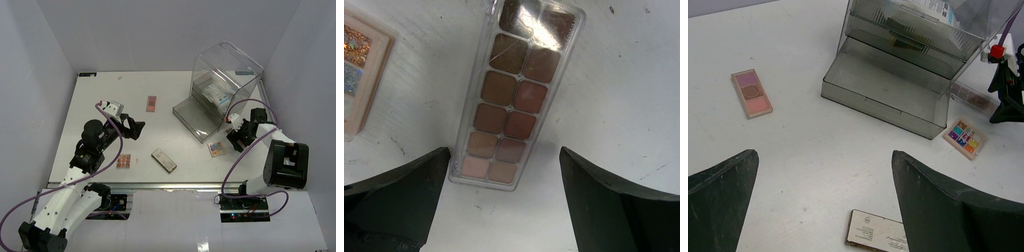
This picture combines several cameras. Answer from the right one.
How wide is the multicolour palette near (965, 138) where the fingers would close on it (centimetres)? Tell me briefly. The multicolour palette near (965, 138): about 7.0 centimetres.
Is it the long dark compact near (878, 234) or the pink palette near (751, 93) that's farther from the camera? Answer in a sentence. My answer is the pink palette.
